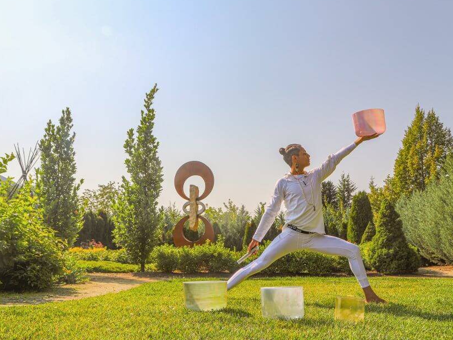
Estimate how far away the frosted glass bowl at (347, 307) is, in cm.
412.5
